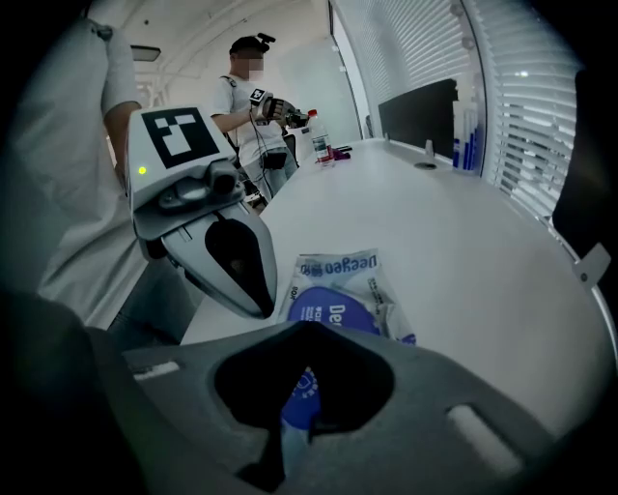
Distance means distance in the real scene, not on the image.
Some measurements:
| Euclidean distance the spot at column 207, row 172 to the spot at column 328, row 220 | 8.1 inches |
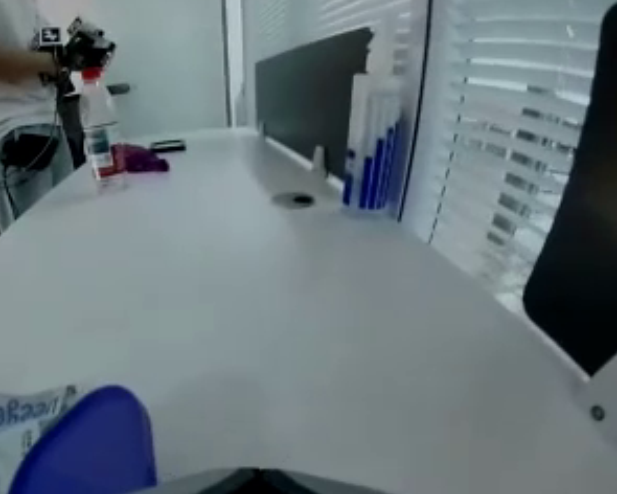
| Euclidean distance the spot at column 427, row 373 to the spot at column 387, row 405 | 1.7 inches |
